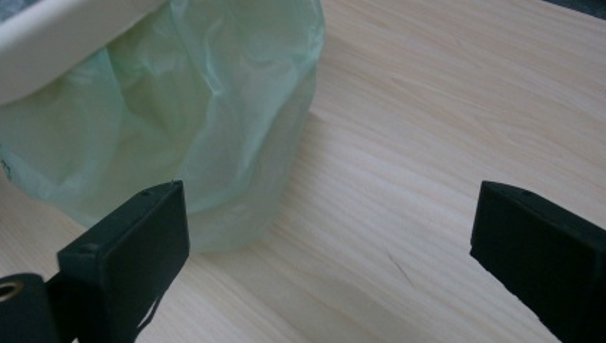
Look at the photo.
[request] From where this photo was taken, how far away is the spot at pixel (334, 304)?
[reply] Estimated at 185 millimeters.
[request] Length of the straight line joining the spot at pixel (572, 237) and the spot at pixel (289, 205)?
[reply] That's roughly 163 millimeters.
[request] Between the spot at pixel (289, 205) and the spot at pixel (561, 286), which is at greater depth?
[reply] Farther: the spot at pixel (289, 205)
